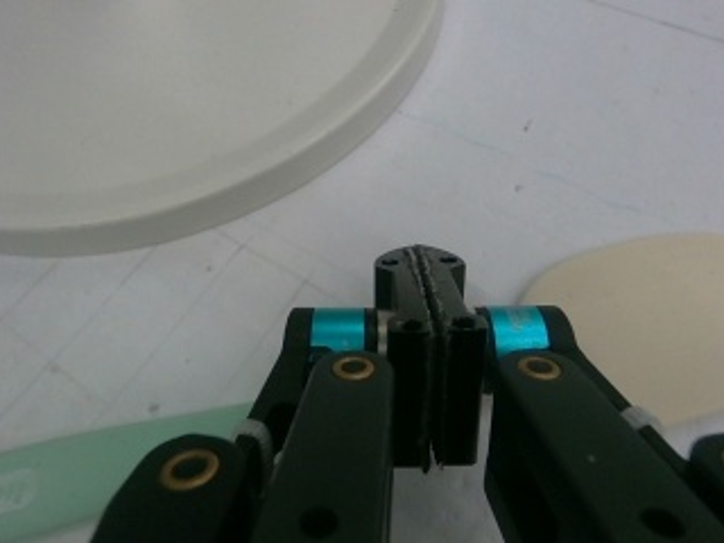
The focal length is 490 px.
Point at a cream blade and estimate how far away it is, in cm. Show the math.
Position in the image: (679, 324)
Endpoints: (654, 235), (708, 413)
Size in the image = √((708 - 654)² + (413 - 235)²) = 186 px
True size ≈ 4.3 cm
Distance = focal length · true size / size in the image = 490 · 4.3 / 186 = 11.3 cm
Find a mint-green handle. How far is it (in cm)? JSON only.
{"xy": [23, 489], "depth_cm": 10.3}
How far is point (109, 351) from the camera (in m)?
0.116
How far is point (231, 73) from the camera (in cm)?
14.0
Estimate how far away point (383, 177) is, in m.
0.135
